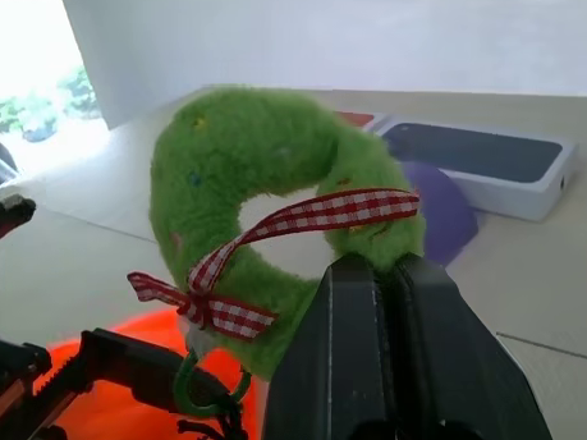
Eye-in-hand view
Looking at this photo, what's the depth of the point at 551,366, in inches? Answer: 10 inches
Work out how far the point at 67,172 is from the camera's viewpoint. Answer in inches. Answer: 28 inches
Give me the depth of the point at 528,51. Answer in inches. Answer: 25 inches
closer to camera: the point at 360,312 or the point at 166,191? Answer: the point at 360,312
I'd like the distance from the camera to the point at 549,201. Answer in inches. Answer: 14 inches
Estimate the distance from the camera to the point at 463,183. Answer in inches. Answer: 16 inches
